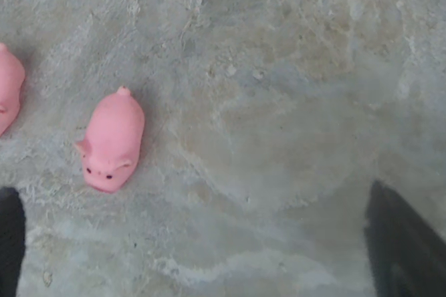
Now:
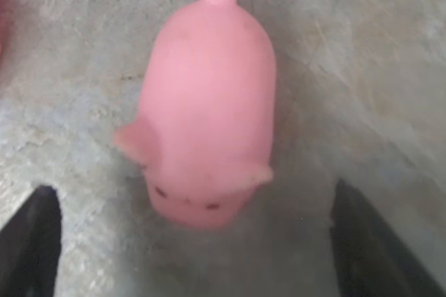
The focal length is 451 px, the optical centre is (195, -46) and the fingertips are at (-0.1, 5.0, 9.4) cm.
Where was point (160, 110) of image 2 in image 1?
[93, 136]
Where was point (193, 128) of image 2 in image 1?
[105, 144]
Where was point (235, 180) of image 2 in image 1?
[118, 163]
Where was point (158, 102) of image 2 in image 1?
[92, 133]
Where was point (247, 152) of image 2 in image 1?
[125, 154]
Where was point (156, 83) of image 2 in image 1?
[92, 125]
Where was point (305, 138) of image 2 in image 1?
[155, 160]
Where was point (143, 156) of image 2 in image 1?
[83, 155]
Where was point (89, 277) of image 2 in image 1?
[49, 220]
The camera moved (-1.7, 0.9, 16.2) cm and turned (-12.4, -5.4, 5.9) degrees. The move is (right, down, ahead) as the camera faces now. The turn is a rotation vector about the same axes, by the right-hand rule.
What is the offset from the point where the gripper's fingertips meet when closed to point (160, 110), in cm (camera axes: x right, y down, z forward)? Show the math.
Same point in image 1: (93, 136)
Lens distortion: small, but non-square pixels can throw off triangulation
Depth by eye ≈ 9.6 cm
Right of the camera ≈ -0.7 cm
Down from the camera ≈ 3.1 cm
From the fingertips = (right, down, depth) - fingertips = (-0.7, 3.1, 9.6) - (-0.1, 5.0, 9.4) = (-0.6, -1.9, 0.2) cm
Between the fingers? maybe
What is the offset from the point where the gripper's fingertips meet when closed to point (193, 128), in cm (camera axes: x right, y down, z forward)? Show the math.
Same point in image 1: (105, 144)
Lens distortion: small, but non-square pixels can throw off triangulation
Depth by eye ≈ 9.3 cm
Right of the camera ≈ 0.0 cm
Down from the camera ≈ 3.3 cm
From the fingertips = (right, down, depth) - fingertips = (0.0, 3.3, 9.3) - (-0.1, 5.0, 9.4) = (0.1, -1.7, -0.1) cm
Between the fingers? maybe
